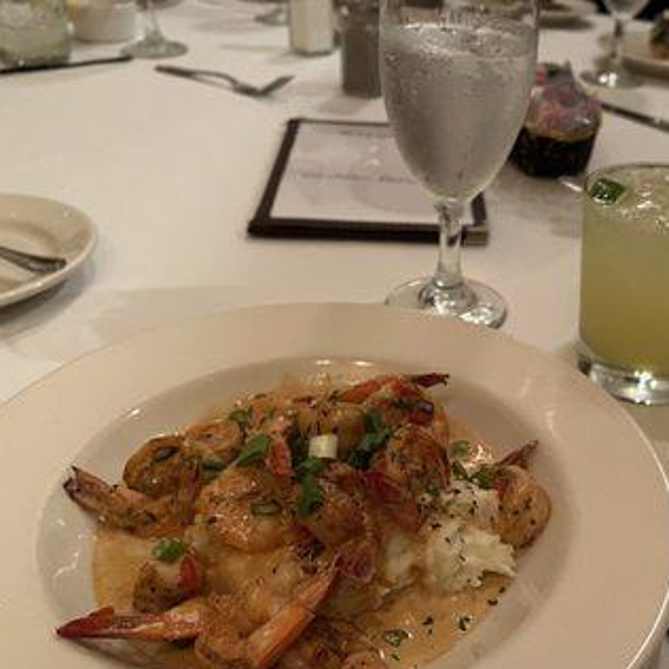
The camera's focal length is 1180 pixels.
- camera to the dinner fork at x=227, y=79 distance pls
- 1011mm
